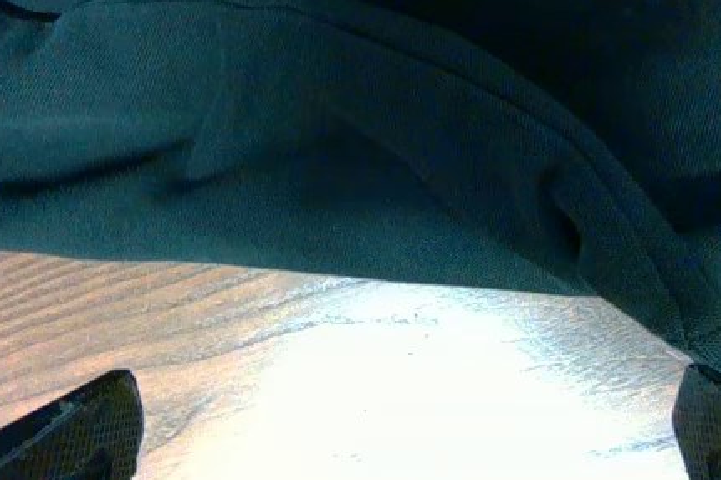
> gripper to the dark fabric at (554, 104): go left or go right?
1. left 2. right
2
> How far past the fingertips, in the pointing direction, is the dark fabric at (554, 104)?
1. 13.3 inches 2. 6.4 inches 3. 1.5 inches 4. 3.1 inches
4
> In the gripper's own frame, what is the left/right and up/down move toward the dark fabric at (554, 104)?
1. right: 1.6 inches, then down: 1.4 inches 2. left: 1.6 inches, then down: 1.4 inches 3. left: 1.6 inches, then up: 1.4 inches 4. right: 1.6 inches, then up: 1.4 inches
4
